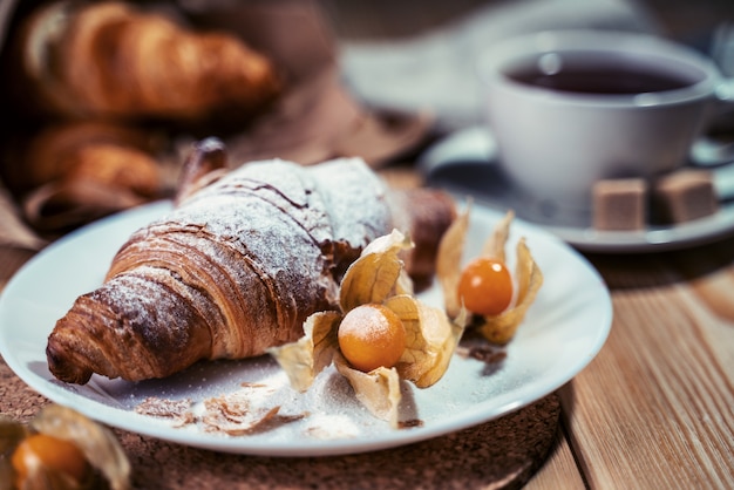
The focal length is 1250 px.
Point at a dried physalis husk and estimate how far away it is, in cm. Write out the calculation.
Location: (394, 297)
Opposite edges: (305, 388), (410, 243)
Apparent span = √((410 − 305)² + (388 − 243)²) = 179 px
Real span ≈ 5.4 cm
Depth = focal length × real span ÷ apparent span = 1250 × 5.4 ÷ 179 = 37.7 cm
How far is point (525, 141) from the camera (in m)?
0.51
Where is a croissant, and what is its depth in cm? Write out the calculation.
Location: (233, 264)
Opposite edges: (47, 355), (441, 194)
Apparent span = √((441 − 47)² + (355 − 194)²) = 426 px
Real span ≈ 13.0 cm
Depth = focal length × real span ÷ apparent span = 1250 × 13.0 ÷ 426 = 38.1 cm
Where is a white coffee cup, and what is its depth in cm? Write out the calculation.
Location: (589, 115)
Opposite edges: (488, 122), (720, 94)
Apparent span = √((720 − 488)² + (122 − 94)²) = 234 px
Real span ≈ 9.5 cm
Depth = focal length × real span ÷ apparent span = 1250 × 9.5 ÷ 234 = 50.7 cm
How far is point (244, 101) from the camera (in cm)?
58.2
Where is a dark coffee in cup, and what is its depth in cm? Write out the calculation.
Location: (600, 75)
Opposite edges: (509, 73), (697, 80)
Apparent span = √((697 − 509)² + (80 − 73)²) = 188 px
Real span ≈ 8.0 cm
Depth = focal length × real span ÷ apparent span = 1250 × 8.0 ÷ 188 = 53.2 cm
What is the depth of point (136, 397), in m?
0.37
